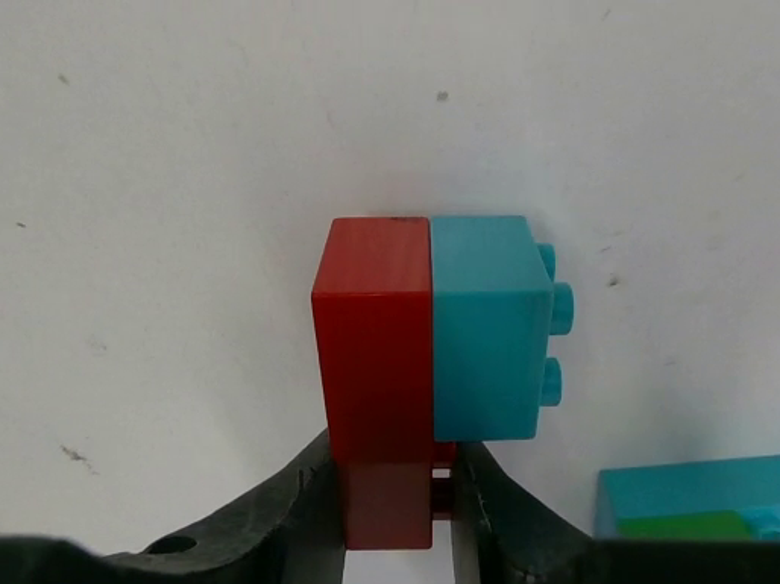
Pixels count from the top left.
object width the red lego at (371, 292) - 18 millimetres
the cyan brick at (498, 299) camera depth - 94 millimetres
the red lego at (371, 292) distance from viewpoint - 93 millimetres
